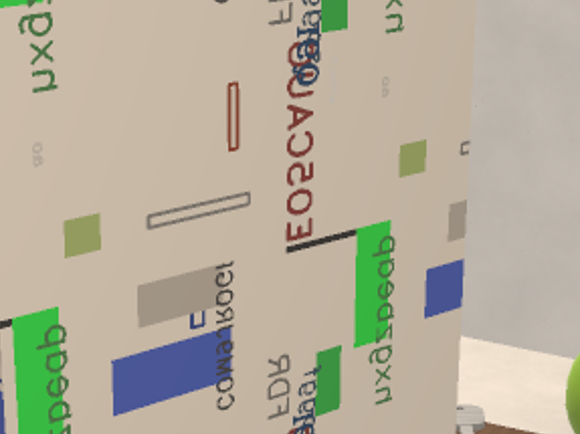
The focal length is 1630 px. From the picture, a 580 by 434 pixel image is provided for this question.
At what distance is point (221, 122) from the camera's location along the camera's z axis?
52.2 centimetres

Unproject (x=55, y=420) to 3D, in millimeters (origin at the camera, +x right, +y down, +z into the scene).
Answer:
(-74, 64, 508)

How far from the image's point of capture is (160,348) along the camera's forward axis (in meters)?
0.53

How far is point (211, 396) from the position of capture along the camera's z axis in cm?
54.7

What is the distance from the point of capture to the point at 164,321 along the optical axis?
52.6 cm

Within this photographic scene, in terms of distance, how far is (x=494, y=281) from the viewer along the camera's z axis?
1.04 metres

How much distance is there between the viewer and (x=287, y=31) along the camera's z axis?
1.740 ft

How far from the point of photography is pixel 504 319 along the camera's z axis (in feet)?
3.42

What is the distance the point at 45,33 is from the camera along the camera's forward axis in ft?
1.55

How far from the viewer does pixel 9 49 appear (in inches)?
18.32

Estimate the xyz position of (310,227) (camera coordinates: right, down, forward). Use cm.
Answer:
(0.7, 0.3, 55.8)

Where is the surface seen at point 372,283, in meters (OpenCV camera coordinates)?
(0.030, 0.024, 0.584)
